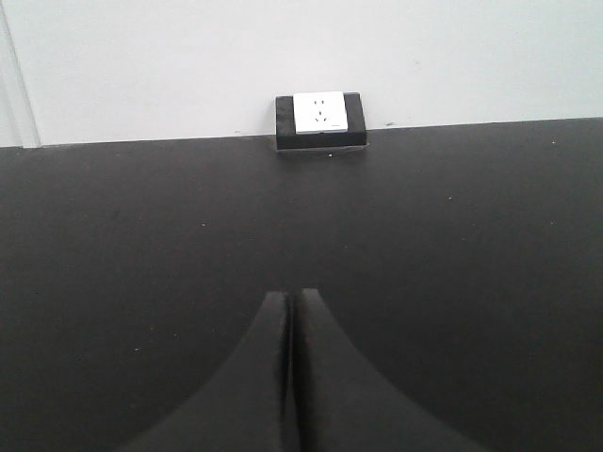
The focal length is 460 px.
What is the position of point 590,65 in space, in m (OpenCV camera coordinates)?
(0.516, -0.241, 0.807)

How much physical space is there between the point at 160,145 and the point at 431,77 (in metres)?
0.48

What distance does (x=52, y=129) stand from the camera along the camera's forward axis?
808mm

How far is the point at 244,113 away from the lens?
2.707 ft

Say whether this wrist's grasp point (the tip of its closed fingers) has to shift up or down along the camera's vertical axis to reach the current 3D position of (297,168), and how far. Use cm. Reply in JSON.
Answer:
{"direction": "up", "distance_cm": 8.3}

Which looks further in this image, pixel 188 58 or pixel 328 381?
pixel 188 58

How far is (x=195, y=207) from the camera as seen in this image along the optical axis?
21.86 inches

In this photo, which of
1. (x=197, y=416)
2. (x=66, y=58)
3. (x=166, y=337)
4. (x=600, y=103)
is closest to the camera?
(x=197, y=416)

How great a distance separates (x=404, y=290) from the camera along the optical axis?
0.39 meters

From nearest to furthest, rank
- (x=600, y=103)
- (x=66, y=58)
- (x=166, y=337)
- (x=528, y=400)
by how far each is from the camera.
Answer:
(x=528, y=400) < (x=166, y=337) < (x=66, y=58) < (x=600, y=103)

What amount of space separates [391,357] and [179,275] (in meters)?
0.20

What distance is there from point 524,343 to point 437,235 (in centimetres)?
15.9

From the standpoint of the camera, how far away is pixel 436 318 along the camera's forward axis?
0.36 meters

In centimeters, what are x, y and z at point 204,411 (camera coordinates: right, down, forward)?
(-1.2, 2.9, 6.6)

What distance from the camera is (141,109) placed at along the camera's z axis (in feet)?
2.65

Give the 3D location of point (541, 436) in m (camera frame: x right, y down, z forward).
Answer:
(0.142, 0.132, 0.265)

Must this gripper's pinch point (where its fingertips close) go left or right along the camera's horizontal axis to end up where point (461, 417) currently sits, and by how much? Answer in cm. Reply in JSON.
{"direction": "right", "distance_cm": 10.1}

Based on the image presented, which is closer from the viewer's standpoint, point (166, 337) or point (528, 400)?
point (528, 400)

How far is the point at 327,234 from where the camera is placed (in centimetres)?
48.5

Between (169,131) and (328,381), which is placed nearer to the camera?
(328,381)

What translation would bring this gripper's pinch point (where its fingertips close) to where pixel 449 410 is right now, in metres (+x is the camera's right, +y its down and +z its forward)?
(0.096, 0.094, 0.163)

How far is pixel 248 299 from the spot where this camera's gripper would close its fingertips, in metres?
0.27

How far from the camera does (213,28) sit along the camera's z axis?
0.75 m

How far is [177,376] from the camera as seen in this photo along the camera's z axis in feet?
1.03

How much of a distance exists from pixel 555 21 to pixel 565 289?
0.57 metres

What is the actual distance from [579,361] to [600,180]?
36.3 centimetres

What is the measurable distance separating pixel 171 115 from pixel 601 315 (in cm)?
68.7
